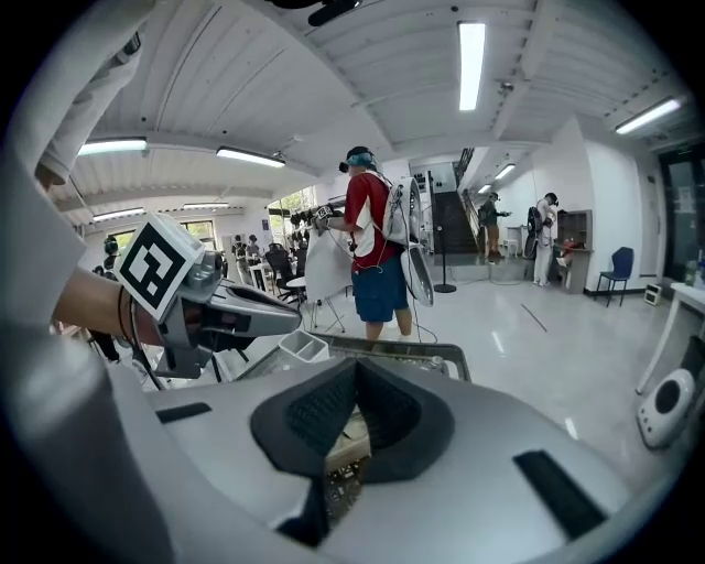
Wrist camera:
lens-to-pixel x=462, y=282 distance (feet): 9
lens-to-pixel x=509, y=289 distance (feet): 7
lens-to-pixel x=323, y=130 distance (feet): 7
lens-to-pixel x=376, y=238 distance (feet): 3
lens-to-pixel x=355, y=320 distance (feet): 7
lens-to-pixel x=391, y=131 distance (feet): 8
